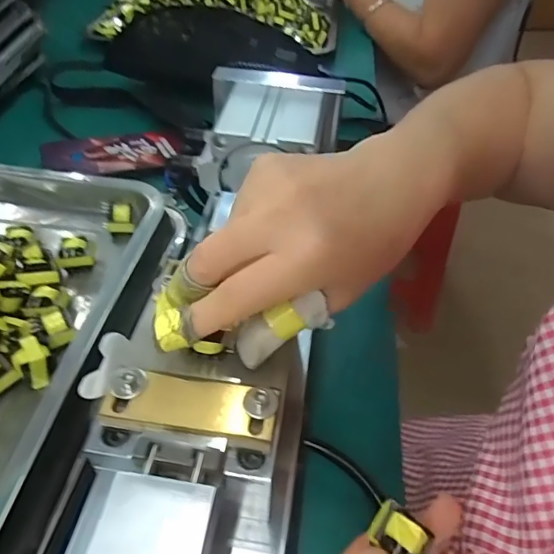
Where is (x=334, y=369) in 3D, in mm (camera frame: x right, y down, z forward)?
(37, 60, 325)

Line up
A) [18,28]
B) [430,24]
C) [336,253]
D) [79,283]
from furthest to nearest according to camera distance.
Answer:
[430,24] > [18,28] > [79,283] > [336,253]

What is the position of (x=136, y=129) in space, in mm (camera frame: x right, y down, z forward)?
(-175, -184, 618)

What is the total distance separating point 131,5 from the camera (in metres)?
0.77

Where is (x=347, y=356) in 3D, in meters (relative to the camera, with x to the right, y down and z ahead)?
(0.047, 0.052, 0.327)

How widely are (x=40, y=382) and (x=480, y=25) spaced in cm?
85.3

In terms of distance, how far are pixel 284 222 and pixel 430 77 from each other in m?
0.78

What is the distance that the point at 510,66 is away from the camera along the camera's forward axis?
32.1 cm

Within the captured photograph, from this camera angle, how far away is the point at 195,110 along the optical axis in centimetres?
62.7

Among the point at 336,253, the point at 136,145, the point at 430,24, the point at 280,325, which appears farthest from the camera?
the point at 430,24

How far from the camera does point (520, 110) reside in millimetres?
299

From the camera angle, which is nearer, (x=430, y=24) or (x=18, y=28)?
(x=18, y=28)

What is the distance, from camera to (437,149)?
9.17 inches

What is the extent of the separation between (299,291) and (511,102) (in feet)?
0.64

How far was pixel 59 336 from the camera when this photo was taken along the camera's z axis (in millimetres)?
303

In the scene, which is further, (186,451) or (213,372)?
(213,372)

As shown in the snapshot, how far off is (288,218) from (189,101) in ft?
1.62

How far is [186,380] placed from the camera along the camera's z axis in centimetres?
23.0

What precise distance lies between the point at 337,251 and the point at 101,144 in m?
0.42

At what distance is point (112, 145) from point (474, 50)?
0.66 metres

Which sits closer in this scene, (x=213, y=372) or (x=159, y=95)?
(x=213, y=372)

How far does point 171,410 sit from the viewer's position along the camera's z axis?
0.22 metres

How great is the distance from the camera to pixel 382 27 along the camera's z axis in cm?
82.3
